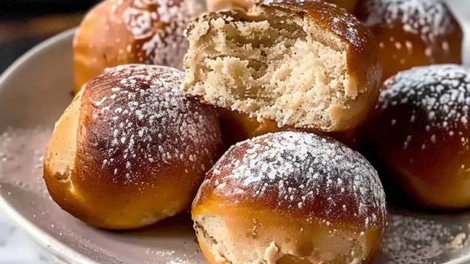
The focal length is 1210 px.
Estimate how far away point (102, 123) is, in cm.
41.8
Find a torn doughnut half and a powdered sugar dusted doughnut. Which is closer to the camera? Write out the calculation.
Torn doughnut half: at (285, 64), depth ≈ 44.0 cm
Powdered sugar dusted doughnut: at (290, 212), depth ≈ 38.8 cm
Compare the depths: 38.8 < 44.0
Closer: powdered sugar dusted doughnut
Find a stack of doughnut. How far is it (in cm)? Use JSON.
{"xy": [280, 114], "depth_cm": 43.1}
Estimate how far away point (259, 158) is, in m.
0.402
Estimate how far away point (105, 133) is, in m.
0.417
